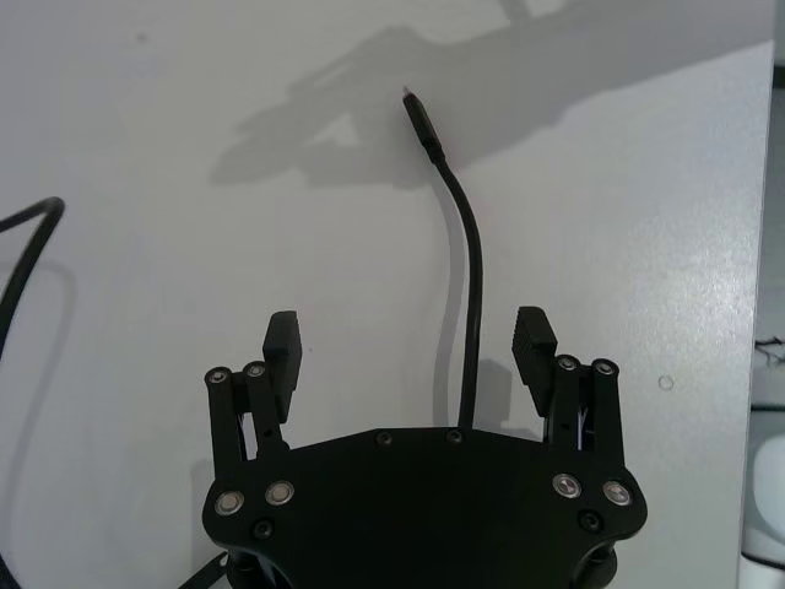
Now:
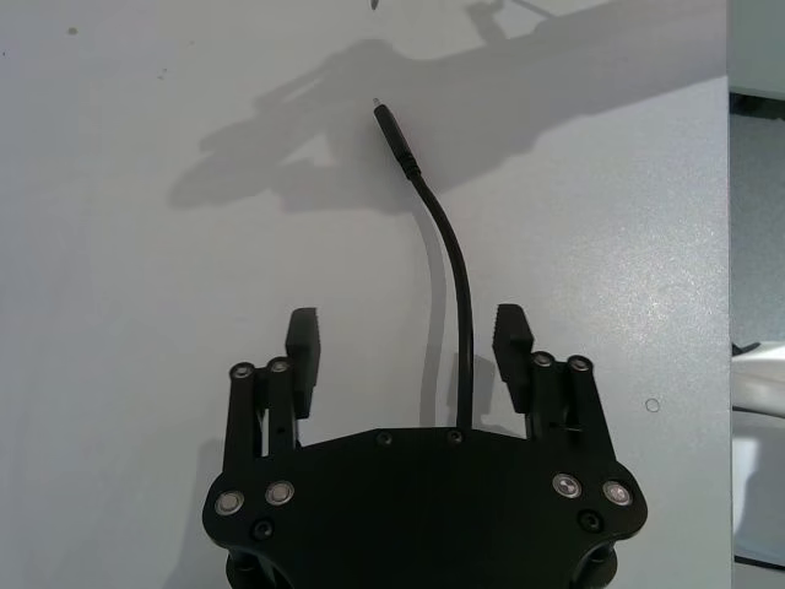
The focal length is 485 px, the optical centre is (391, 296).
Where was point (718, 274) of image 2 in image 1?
[747, 253]
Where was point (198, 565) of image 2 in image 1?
hidden
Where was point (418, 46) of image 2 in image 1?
[448, 32]
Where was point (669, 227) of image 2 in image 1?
[696, 205]
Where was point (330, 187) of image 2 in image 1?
[359, 171]
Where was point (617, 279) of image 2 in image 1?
[636, 258]
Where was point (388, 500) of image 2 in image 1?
on the gripper
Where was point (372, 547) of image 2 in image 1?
on the gripper
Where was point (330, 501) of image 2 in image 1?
on the gripper
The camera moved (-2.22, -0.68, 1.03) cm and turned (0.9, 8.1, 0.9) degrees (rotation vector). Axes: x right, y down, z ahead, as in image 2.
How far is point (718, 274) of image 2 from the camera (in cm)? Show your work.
Same point in image 1: (747, 253)
Lens distortion: small
With the camera's turn undone = (747, 253) rotated by (-0.9, -8.1, -0.9) degrees = (650, 259)
Shift in x = 650 - 718 = -68 px
Pixels from centre = 650 - 391 = 259 px
Depth = (focal length * move right - pixels from centre * move ahead) / shift = (485 * (-2.22) - 259 * 1.03) / (-68) = (-1076.7 - 266.77) / (-68) = -1343.47 / (-68) = 19.8 cm
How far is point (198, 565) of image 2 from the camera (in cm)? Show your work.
Same point in image 1: hidden, so can't triangulate
Depth ≈ 18.5 cm
